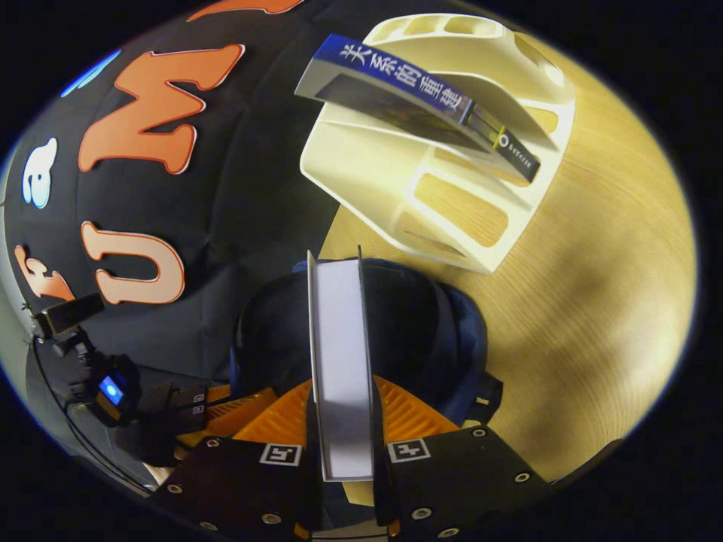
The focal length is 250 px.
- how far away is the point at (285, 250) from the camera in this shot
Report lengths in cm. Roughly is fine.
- Approx. 61 cm.
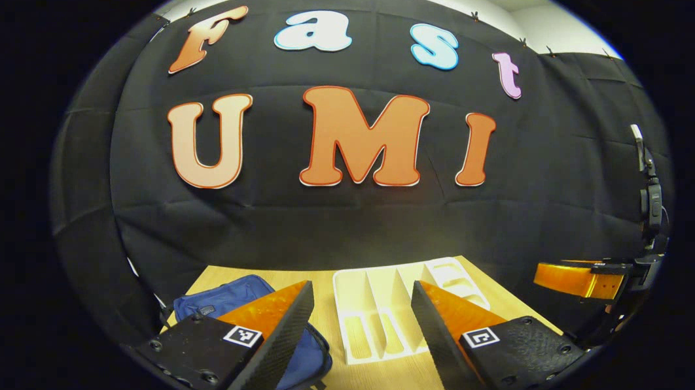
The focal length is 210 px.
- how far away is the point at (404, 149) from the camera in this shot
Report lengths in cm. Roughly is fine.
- Approx. 61 cm.
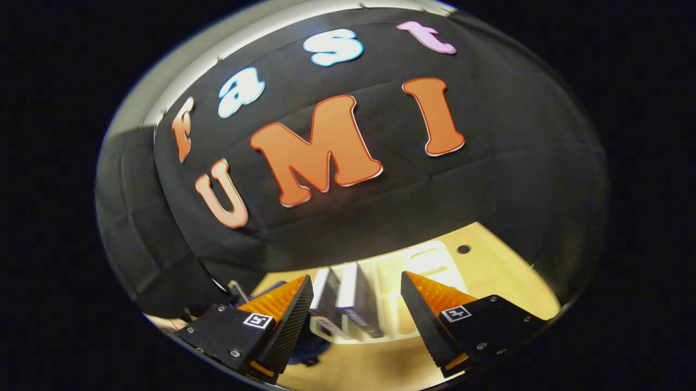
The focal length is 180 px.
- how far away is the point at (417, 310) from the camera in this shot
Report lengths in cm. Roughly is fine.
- Approx. 9 cm.
